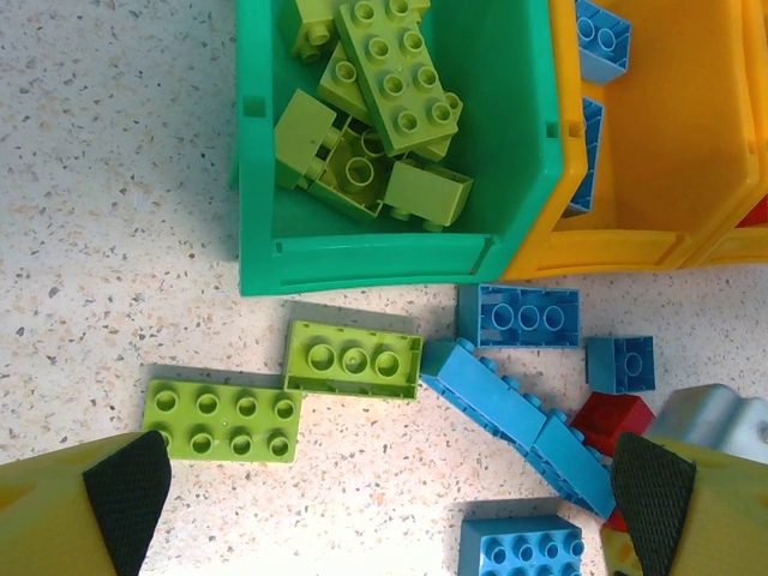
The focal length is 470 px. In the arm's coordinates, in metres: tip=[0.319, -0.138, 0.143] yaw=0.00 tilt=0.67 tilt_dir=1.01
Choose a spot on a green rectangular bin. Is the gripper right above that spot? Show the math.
Green rectangular bin: pixel (360, 264)
Going straight down, the gripper lands at: (283, 385)
Error right in the picture ≈ 0.026 m
Error up in the picture ≈ 0.052 m
Picture right, in the arm's axes = (cos(yaw), sin(yaw)) = (cos(0.00), sin(0.00)) = (1.000, 0.000)
Picture up, in the arm's axes = (-sin(yaw), cos(yaw)) = (0.000, 1.000)
Move = error right * picture right + error up * picture up = 0.026 * (1.000, 0.000) + 0.052 * (0.000, 1.000) = (0.026, 0.052) m
Target = tip + move = (0.319, -0.138) + (0.026, 0.052) = (0.345, -0.086) m
Length of the move = sqrt(0.026^2 + 0.052^2) = 0.058 m
Lined up (within 0.02 m)? 0.058 >= 0.02, so no
